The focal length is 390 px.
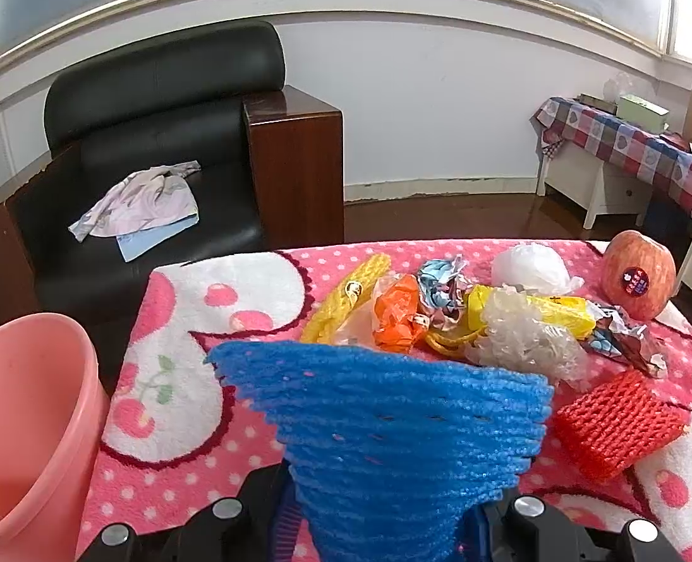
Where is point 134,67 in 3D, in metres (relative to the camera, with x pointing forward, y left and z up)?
(0.959, 0.669, 0.694)

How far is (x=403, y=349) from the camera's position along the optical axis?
221 millimetres

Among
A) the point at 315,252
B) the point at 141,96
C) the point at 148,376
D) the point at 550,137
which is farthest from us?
the point at 550,137

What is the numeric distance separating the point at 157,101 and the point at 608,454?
1300 mm

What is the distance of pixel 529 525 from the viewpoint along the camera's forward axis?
6.2 cm

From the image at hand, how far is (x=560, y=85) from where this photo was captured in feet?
4.863

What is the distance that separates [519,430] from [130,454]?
0.220 meters

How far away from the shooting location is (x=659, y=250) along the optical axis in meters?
0.257

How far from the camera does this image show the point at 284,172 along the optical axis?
73.5 centimetres

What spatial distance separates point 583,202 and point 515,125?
0.466m

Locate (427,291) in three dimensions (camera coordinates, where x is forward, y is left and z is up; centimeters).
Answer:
(25.4, -5.4, -0.6)

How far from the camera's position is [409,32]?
1.262 meters

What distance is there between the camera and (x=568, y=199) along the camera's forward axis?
1746mm

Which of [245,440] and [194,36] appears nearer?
[245,440]

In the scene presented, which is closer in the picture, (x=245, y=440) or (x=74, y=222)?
(x=245, y=440)

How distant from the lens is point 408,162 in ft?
5.242

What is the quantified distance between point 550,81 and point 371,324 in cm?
182.9

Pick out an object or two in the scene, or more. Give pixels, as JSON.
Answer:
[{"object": "blue foam fruit net", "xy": [383, 446]}, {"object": "pink bin", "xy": [4, 446]}, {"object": "black armchair", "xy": [162, 162]}]
